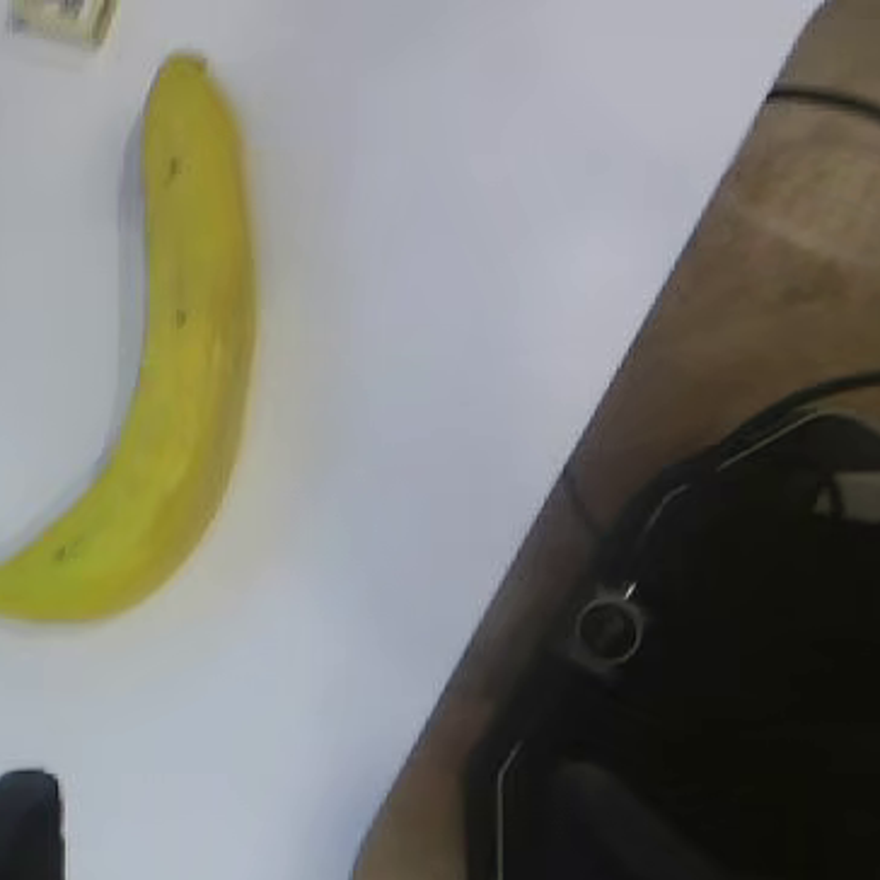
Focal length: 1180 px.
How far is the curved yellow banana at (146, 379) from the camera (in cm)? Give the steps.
Physical size ≈ 15.7 cm
Endpoints: (37, 620), (242, 171)
Apparent size = √((242 - 37)² + (620 - 171)²) = 494 px
Depth = focal length × physical size / apparent size = 1180 × 15.7 / 494 = 37.5 cm
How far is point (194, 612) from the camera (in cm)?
39.4
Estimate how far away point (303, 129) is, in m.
0.407
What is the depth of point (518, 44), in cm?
40.2
